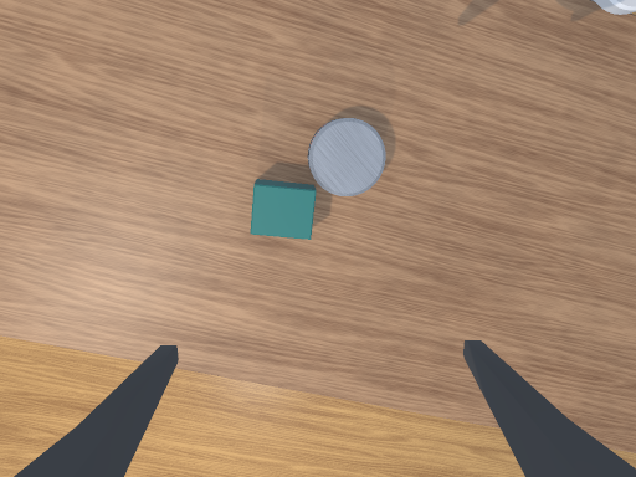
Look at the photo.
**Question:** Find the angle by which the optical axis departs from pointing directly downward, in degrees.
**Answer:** 15°.

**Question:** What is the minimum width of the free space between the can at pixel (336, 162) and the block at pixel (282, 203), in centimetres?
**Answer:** 0.6 cm.

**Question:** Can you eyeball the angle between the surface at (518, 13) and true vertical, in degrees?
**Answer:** 90°.

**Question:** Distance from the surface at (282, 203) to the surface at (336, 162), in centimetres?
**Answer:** 7.3 cm.

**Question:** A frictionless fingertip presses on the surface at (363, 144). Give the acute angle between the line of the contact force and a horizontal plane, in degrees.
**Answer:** 90°.

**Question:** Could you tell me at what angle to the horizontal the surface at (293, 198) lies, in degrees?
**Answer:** 0°.

